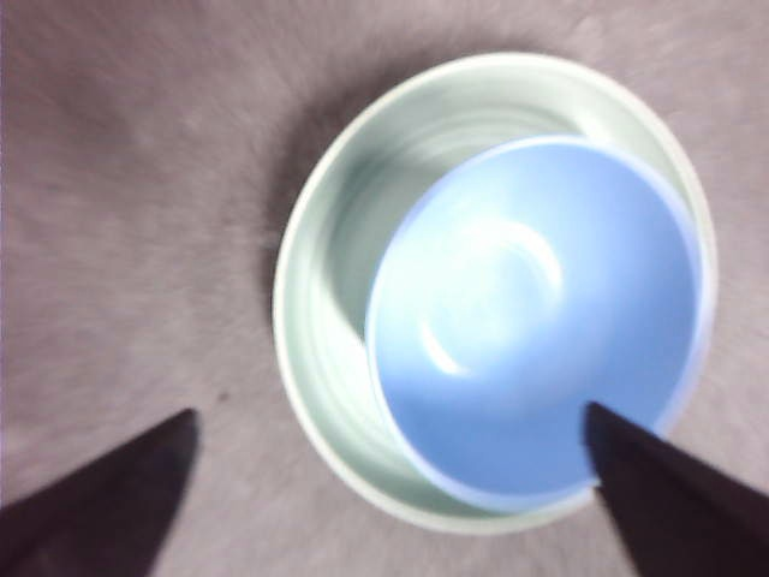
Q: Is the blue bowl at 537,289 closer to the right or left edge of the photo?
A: right
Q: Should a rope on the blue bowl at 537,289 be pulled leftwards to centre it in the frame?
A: yes
